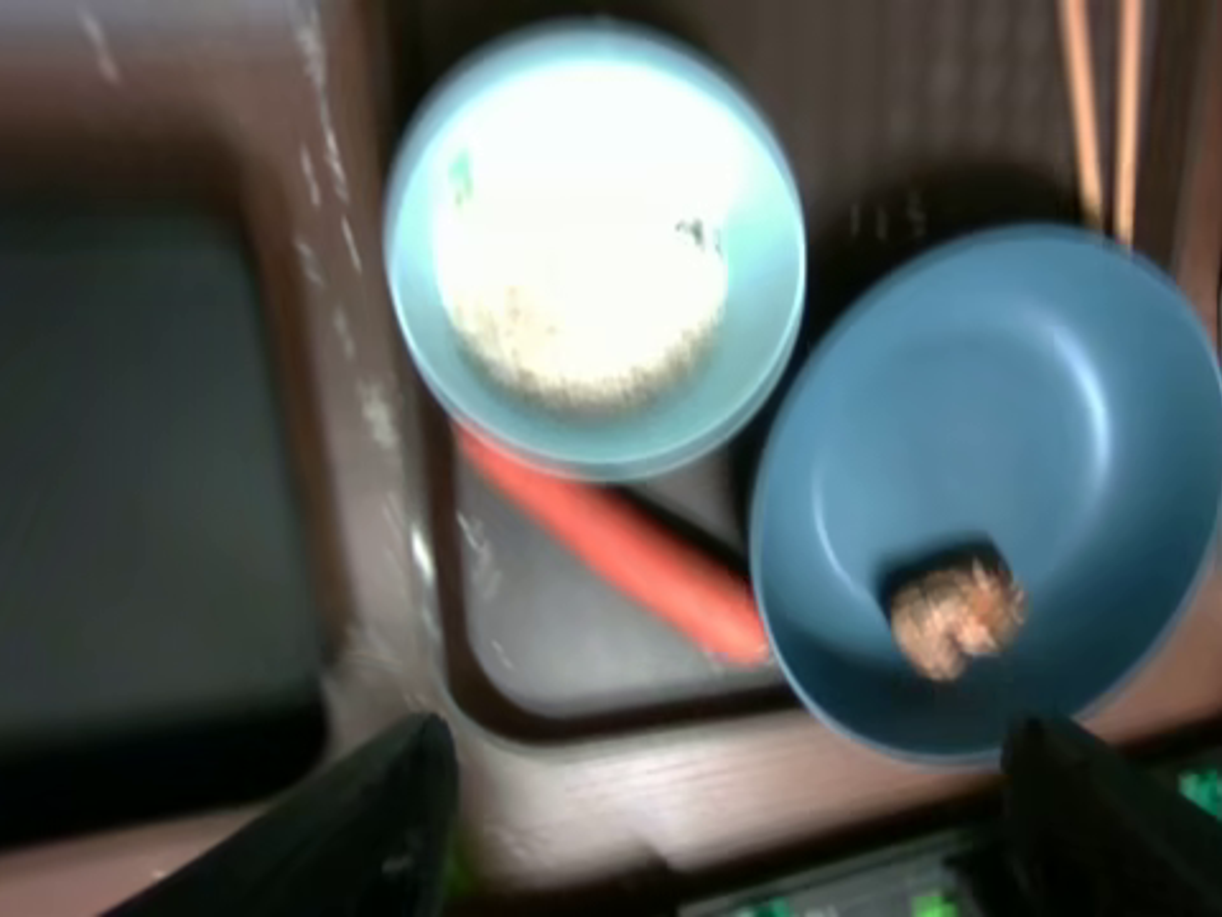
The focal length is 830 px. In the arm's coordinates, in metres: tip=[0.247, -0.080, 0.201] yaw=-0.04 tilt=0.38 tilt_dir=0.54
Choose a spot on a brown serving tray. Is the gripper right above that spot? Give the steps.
Brown serving tray: pixel (907, 90)
Where the gripper would land: (551, 429)
Gap right in the image: about 0.133 m
Gap up in the image: about 0.111 m
Image right, in the arm's axes = (cos(yaw), sin(yaw)) = (cos(-0.04), sin(-0.04)) = (0.999, -0.040)
Image up, in the arm's axes = (-sin(yaw), cos(yaw)) = (0.040, 0.999)
Move = gap right * image right + gap up * image up = 0.133 * (0.999, -0.040) + 0.111 * (0.040, 0.999) = (0.137, 0.106) m
Target = tip + move = (0.247, -0.080) + (0.137, 0.106) = (0.384, 0.026) m
Length of the move = sqrt(0.137^2 + 0.106^2) = 0.173 m
Lined up (within 0.02 m)? 0.173 >= 0.02, so no
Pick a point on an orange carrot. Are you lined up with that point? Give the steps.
Orange carrot: pixel (673, 582)
Where the gripper would land: (551, 429)
Gap right in the image: about 0.042 m
Gap up in the image: about -0.062 m
Image right, in the arm's axes = (cos(yaw), sin(yaw)) = (cos(-0.04), sin(-0.04)) = (0.999, -0.040)
Image up, in the arm's axes = (-sin(yaw), cos(yaw)) = (0.040, 0.999)
Move = gap right * image right + gap up * image up = 0.042 * (0.999, -0.040) + (-0.062) * (0.040, 0.999) = (0.039, -0.064) m
Target = tip + move = (0.247, -0.080) + (0.039, -0.064) = (0.286, -0.144) m
Length of the move = sqrt(0.039^2 + (-0.064)^2) = 0.075 m
Lined up (within 0.02 m)? 0.075 >= 0.02, so no
